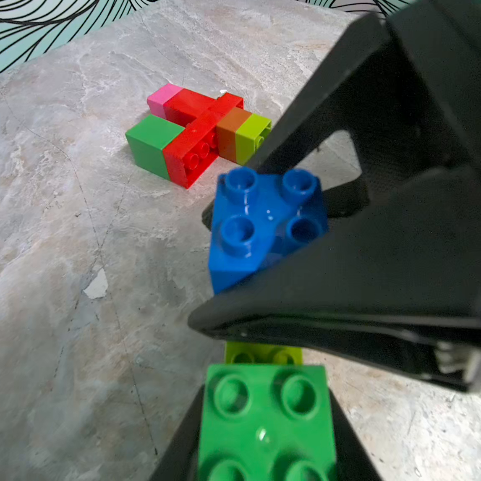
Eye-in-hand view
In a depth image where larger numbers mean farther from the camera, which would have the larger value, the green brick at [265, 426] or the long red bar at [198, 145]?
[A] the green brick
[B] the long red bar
[B] the long red bar
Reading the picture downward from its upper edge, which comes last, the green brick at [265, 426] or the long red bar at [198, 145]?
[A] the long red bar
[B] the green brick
[B] the green brick
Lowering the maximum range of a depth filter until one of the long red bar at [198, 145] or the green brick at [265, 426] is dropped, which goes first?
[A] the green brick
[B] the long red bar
[B] the long red bar
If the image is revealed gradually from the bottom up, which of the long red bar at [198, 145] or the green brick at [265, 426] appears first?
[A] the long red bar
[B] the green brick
[B] the green brick
